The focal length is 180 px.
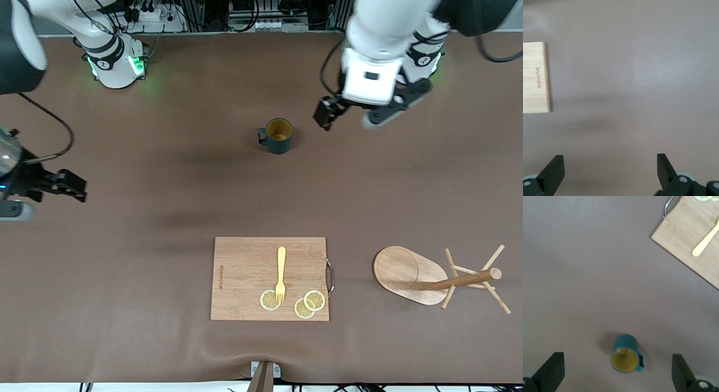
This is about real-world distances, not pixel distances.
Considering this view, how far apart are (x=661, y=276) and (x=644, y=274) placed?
0.055 m

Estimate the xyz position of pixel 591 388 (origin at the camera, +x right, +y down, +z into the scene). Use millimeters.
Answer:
(-104, 335, 650)

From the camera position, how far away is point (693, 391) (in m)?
0.097

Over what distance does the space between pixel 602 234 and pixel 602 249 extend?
44mm

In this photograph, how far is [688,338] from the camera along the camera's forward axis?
591mm

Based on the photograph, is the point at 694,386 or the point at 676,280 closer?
the point at 694,386

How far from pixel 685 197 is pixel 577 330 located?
1.684ft

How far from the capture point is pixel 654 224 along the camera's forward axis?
0.529 meters

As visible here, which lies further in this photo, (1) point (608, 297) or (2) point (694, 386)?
(1) point (608, 297)

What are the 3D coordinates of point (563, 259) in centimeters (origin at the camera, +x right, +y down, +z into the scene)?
(-17.4, -10.6, 56.6)

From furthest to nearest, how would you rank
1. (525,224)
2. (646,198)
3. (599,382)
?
(599,382), (525,224), (646,198)

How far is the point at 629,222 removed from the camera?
533 mm

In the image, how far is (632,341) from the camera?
0.568 meters

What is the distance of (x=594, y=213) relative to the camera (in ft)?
1.751

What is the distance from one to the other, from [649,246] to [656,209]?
0.106m

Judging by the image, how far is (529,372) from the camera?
650mm

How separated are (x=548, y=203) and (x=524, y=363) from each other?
0.528 meters

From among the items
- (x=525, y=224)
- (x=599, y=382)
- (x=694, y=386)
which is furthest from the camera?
(x=599, y=382)

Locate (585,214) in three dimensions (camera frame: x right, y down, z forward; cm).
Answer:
(-10.2, -23.2, 53.6)

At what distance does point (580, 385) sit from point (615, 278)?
400 millimetres

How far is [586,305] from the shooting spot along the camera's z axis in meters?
0.590

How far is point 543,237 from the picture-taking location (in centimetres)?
55.6

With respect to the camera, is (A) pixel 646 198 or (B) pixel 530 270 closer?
(A) pixel 646 198
